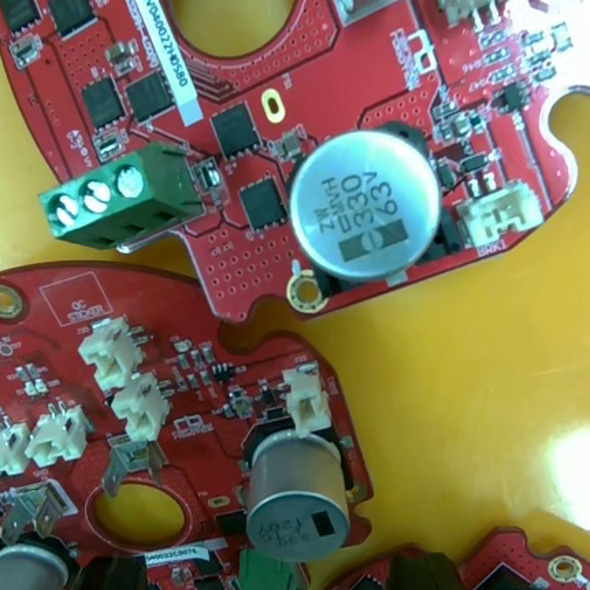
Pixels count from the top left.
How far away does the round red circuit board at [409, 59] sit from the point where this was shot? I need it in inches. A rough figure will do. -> 3 in
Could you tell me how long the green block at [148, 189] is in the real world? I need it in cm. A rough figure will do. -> 2 cm
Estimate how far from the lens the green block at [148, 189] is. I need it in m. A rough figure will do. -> 0.06 m
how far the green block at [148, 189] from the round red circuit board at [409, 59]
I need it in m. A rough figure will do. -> 0.04 m
